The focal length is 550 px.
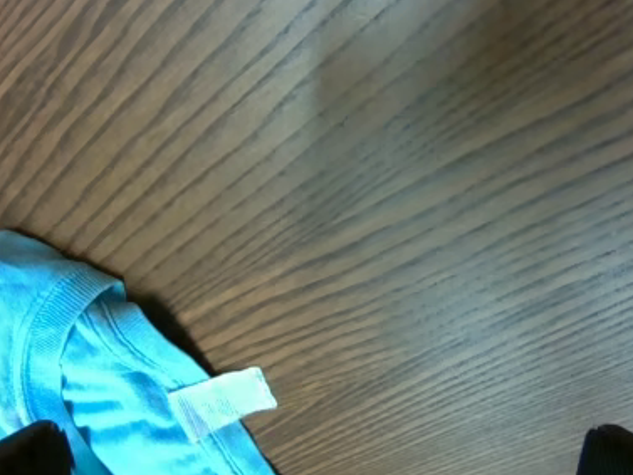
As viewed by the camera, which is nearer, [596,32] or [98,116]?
[596,32]

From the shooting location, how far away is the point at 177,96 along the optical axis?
0.691 ft

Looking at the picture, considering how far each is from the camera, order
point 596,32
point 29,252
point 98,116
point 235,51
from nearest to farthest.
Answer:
point 596,32
point 235,51
point 98,116
point 29,252

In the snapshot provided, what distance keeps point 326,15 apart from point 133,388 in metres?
0.19

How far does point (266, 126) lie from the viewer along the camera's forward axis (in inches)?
8.21

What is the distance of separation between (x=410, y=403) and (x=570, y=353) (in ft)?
0.25

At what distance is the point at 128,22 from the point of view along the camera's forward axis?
0.20 metres

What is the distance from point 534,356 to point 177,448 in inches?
7.05

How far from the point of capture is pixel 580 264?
206 mm

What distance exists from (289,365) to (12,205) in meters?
0.15

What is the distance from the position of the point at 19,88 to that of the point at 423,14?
0.532 ft

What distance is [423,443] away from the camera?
0.866ft

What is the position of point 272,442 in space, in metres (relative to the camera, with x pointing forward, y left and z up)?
(0.286, 0.023, -0.109)

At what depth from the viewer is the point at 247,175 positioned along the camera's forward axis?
219mm

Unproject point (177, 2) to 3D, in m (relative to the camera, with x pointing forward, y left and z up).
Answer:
(0.195, 0.049, 0.083)

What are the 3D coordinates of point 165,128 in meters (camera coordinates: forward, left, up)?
(0.218, 0.060, 0.043)

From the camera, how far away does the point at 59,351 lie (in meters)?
0.24

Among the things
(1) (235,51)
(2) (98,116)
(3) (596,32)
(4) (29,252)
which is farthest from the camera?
(4) (29,252)

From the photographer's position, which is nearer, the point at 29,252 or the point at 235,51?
the point at 235,51

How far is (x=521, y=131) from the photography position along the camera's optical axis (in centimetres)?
18.9

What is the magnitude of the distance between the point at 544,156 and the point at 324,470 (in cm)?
19.7

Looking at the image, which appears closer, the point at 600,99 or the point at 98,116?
the point at 600,99

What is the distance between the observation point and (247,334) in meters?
0.26
